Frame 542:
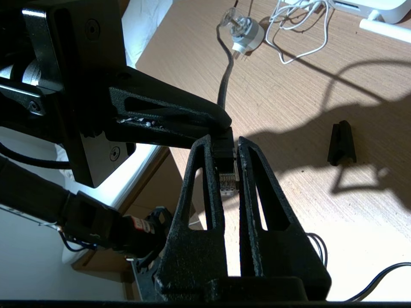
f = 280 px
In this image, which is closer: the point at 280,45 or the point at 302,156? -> the point at 302,156
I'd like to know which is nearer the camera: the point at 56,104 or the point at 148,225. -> the point at 56,104
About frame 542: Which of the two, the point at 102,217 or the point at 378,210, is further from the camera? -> the point at 102,217
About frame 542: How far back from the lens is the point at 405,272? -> 28.5 cm
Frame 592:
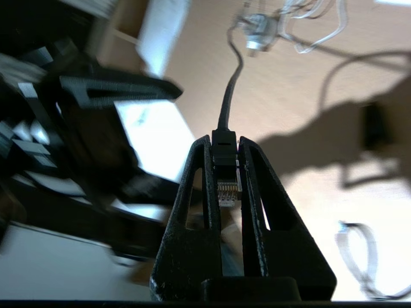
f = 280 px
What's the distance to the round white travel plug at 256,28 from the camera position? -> 62.4 cm
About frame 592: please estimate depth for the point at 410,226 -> 30.2 cm
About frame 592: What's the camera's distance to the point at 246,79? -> 62.1 cm
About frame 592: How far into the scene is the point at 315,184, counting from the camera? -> 41.3 cm
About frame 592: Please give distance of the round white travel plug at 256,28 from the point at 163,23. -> 72.5 cm
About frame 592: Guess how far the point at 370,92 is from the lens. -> 37.2 cm
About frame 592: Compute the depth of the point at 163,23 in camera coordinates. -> 121.7 cm
